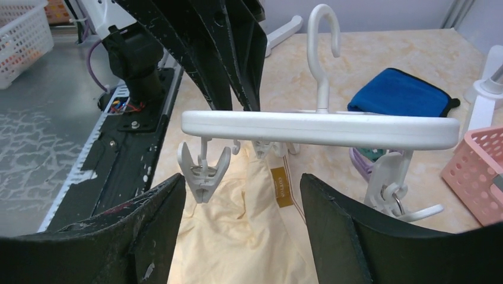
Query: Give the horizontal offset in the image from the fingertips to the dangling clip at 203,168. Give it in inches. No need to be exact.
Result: It's 1 in to the left.
